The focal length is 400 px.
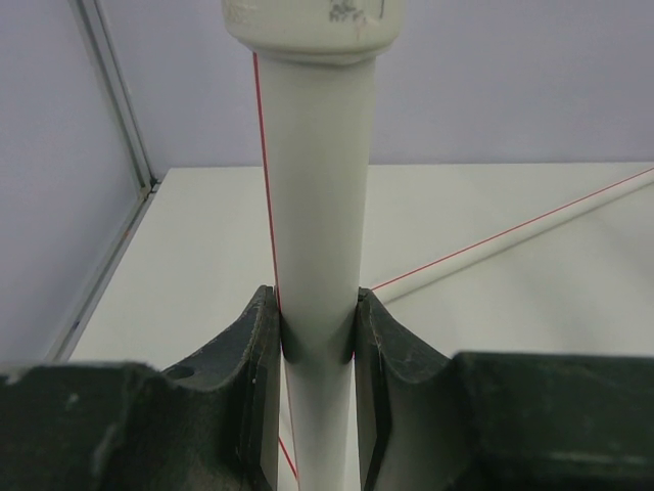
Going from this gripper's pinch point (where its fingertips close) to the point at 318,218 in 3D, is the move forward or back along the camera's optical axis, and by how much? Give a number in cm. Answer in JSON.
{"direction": "back", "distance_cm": 5.2}

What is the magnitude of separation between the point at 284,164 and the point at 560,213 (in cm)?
62.7

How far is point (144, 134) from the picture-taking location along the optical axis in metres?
0.67

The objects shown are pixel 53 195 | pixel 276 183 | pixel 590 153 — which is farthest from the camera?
pixel 590 153

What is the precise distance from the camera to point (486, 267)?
0.52m

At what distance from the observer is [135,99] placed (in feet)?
2.07

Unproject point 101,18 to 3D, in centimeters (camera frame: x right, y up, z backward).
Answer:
(-31.4, 31.7, -55.0)

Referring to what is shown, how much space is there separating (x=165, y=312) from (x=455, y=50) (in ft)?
1.81

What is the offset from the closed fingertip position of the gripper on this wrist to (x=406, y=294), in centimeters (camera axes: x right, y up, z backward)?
(9.8, -3.8, -33.6)

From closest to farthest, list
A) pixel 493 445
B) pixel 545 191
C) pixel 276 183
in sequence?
pixel 493 445 → pixel 276 183 → pixel 545 191

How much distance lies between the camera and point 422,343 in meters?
0.09

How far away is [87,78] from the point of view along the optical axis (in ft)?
1.83

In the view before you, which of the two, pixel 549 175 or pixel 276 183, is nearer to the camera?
pixel 276 183

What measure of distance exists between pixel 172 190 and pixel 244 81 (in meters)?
0.21

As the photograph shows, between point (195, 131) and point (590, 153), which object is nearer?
point (195, 131)

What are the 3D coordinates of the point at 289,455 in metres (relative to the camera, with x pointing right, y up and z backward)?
(-0.033, -0.177, -0.339)

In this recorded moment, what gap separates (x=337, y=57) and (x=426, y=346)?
0.06 meters

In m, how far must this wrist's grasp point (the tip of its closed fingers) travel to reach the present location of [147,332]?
0.36

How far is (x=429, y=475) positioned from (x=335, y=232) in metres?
0.06

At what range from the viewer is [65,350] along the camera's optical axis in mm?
454

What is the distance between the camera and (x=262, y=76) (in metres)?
0.08

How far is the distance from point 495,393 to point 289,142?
0.220 feet

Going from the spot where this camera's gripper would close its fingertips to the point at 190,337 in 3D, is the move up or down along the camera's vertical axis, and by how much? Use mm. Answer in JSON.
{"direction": "down", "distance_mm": 80}

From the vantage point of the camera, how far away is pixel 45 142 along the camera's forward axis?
1.564ft

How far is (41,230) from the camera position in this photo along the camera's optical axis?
470mm

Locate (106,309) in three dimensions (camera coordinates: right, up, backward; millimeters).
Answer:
(-261, -73, -469)
